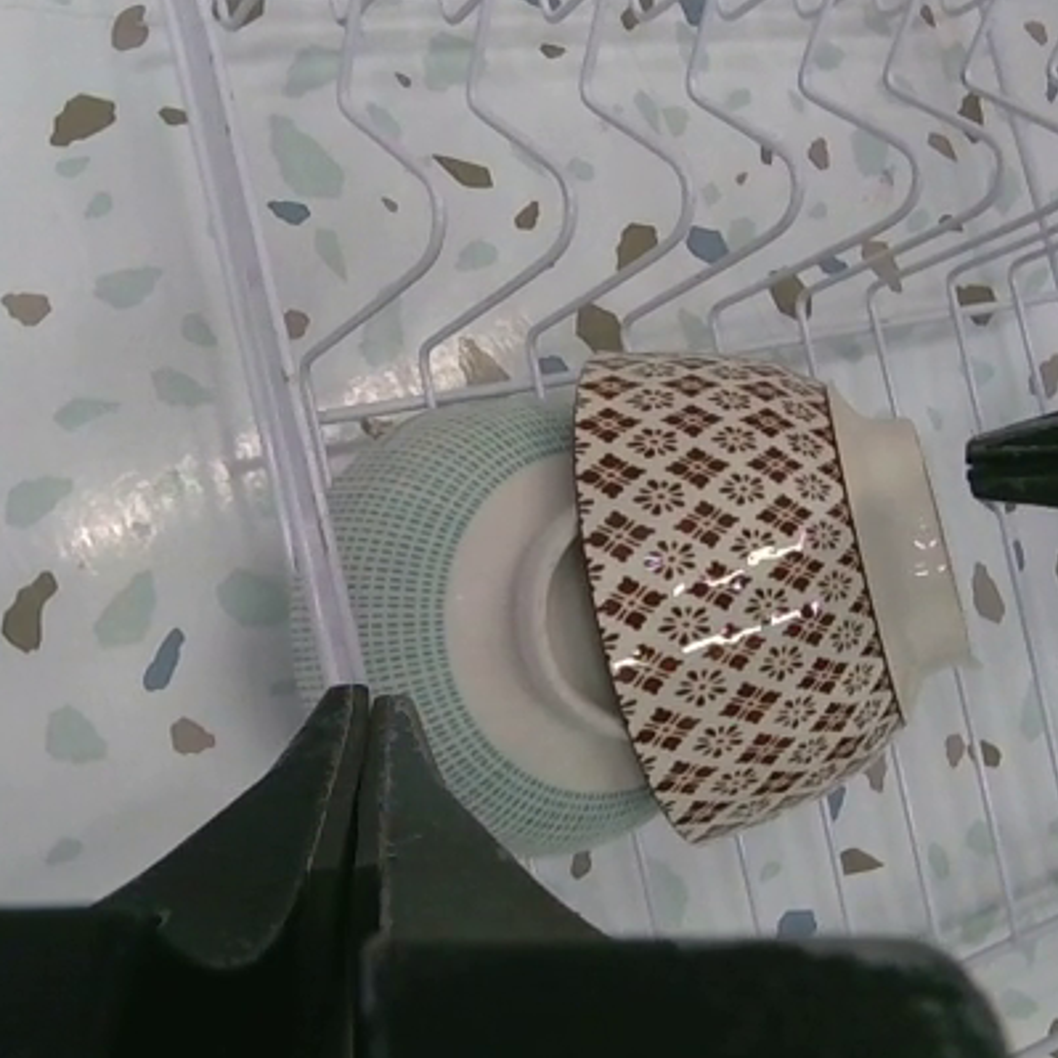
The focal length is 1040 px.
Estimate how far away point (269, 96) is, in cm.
28.0
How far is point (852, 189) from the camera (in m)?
0.343
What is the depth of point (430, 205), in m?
0.293
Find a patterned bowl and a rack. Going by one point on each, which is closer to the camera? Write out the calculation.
Patterned bowl: at (762, 529), depth ≈ 19.2 cm
Rack: at (632, 59), depth ≈ 32.0 cm
Compare the depths: 19.2 < 32.0
Closer: patterned bowl
